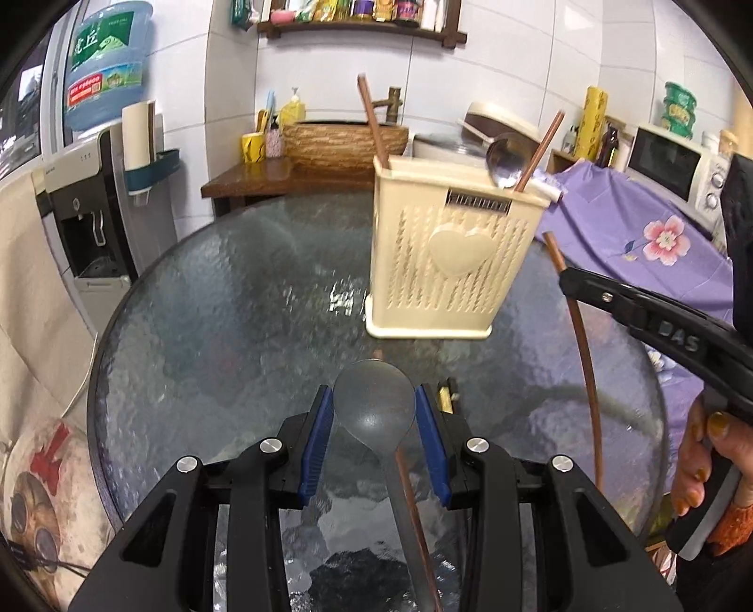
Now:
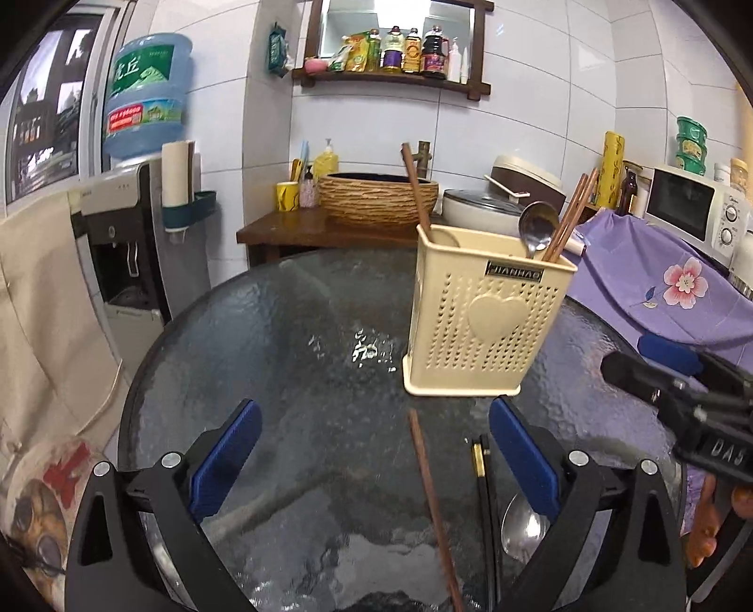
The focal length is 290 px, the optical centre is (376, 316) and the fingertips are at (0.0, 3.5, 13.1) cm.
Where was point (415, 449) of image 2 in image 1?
[378, 393]
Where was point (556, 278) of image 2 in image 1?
[525, 212]
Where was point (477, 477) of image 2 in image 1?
[445, 424]
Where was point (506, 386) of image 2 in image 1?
[475, 327]
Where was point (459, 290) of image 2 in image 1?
[417, 221]
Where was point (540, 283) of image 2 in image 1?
[507, 216]
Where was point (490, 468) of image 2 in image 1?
[460, 414]
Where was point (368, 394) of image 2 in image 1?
[328, 338]
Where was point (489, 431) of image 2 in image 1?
[458, 375]
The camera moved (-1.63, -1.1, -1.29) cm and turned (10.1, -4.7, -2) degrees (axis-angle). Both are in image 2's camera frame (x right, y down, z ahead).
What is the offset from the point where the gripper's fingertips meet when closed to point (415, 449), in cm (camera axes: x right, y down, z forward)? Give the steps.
Match in image 1: (378, 393)
Lens distortion: too large to triangulate
Estimated depth ≈ 23.4 cm
Right of the camera ≈ 3.4 cm
Down from the camera ≈ 11.6 cm
From the fingertips = (right, down, depth) − fingertips = (3.4, 11.6, 23.4) − (0.0, 3.5, 13.1) = (3.4, 8.1, 10.3) cm
Between the fingers? no
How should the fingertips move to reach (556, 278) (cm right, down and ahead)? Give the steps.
Match in image 1: (525, 212)
Lens distortion: too large to triangulate
Estimated depth ≈ 21.2 cm
Right of the camera ≈ 15.4 cm
Down from the camera ≈ -3.3 cm
From the fingertips = (right, down, depth) − fingertips = (15.4, -3.3, 21.2) − (0.0, 3.5, 13.1) = (15.4, -6.8, 8.1) cm
Between the fingers? no
